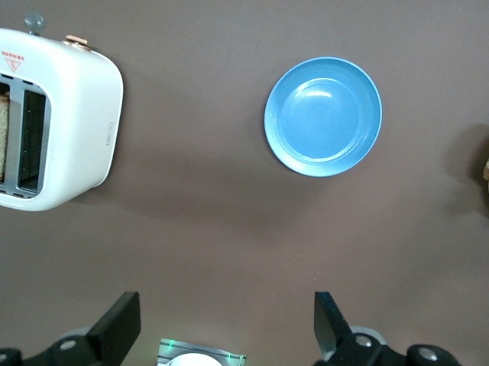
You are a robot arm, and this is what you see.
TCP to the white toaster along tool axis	20.2 cm
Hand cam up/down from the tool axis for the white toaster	up
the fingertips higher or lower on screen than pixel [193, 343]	higher
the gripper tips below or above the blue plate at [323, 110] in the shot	below
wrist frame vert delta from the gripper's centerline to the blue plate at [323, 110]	16.2 cm up
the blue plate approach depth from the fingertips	36.5 cm
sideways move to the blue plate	14.2 cm to the right
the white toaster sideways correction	21.2 cm to the left
